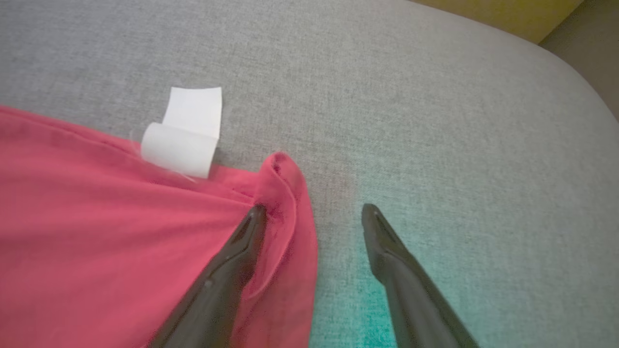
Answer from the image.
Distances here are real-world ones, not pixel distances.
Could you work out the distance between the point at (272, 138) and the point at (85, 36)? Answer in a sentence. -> As the crow flies, the point at (272, 138) to the point at (85, 36) is 4.9 inches.
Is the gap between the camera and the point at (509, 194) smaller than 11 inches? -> yes
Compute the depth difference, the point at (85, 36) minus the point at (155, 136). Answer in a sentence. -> The depth of the point at (85, 36) exceeds that of the point at (155, 136) by 1.3 inches.
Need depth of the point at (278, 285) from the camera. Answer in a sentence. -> Looking through the camera, the point at (278, 285) is about 3.7 inches away.
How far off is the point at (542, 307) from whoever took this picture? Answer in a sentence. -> The depth of the point at (542, 307) is 4.6 inches.
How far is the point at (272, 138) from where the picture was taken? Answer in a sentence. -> Seen from the camera, the point at (272, 138) lies at a depth of 4.8 inches.
